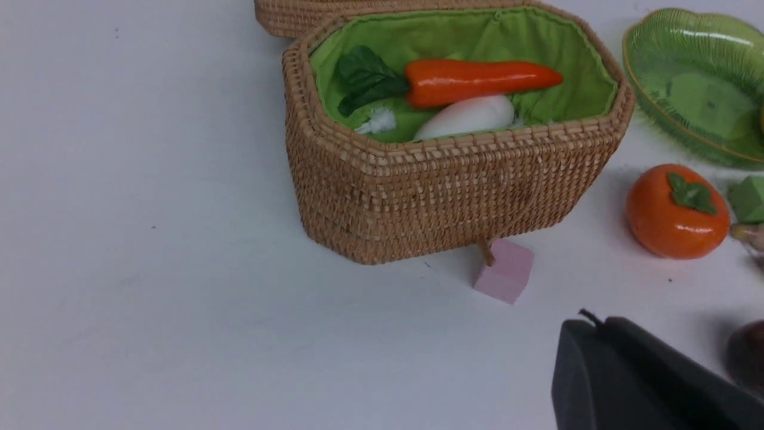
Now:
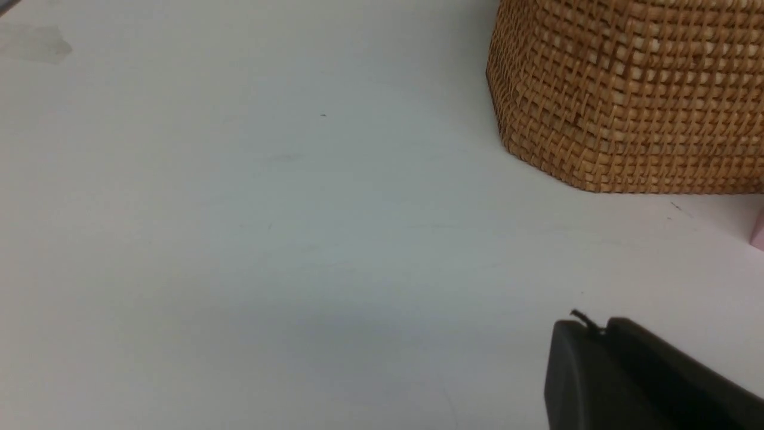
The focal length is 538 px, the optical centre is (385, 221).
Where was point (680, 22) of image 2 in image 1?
[397, 182]
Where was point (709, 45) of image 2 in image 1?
[420, 188]
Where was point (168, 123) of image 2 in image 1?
[19, 265]
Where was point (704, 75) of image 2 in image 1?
[422, 202]
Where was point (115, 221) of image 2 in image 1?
[2, 377]
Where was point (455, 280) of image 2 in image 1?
[275, 368]
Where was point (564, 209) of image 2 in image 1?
[351, 284]
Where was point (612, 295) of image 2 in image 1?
[381, 354]
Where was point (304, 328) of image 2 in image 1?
out of view
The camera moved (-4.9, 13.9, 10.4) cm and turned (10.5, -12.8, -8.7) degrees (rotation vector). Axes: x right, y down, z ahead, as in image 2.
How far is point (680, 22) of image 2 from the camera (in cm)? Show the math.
Match in image 1: (397, 182)
Lens distortion: small
Without the rotation = (397, 182) rotated by (-10.5, 12.8, 8.7) degrees = (518, 293)
Parallax in y = 293 - 22 = 271 px
Pixels from centre = 293 - 221 = 72 px
Depth = (focal length * move down - pixels from centre * move ahead) / parallax = (538 * 13.9 - 72 * 10.4) / 271 = (7478.2 - 748.8) / 271 = 6729.4 / 271 = 24.8 cm
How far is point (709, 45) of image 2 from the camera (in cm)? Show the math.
Match in image 1: (420, 188)
Lens distortion: small
Without the rotation = (420, 188) rotated by (-10.5, 12.8, 8.7) degrees = (542, 303)
Parallax in y = 303 - 45 = 258 px
Pixels from centre = 303 - 221 = 82 px
Depth = (focal length * move down - pixels from centre * move ahead) / parallax = (538 * 13.9 - 82 * 10.4) / 258 = (7478.2 - 852.8) / 258 = 6625.4 / 258 = 25.7 cm
